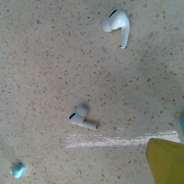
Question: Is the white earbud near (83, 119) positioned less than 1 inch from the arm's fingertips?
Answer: no

